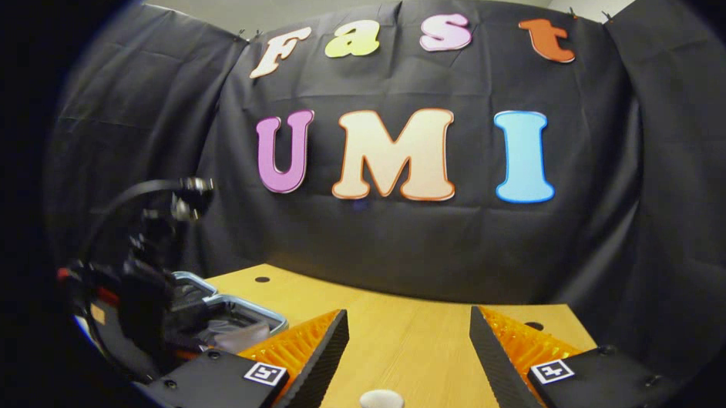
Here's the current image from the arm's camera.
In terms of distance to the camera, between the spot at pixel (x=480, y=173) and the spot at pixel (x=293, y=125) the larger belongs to the spot at pixel (x=293, y=125).
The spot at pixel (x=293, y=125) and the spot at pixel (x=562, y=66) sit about 1011mm from each other.
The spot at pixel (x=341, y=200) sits 784mm from the camera.
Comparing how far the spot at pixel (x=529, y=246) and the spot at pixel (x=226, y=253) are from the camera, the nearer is the spot at pixel (x=529, y=246).
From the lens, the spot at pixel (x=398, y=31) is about 750mm away.
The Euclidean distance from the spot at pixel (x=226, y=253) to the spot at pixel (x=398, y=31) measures 1292mm.
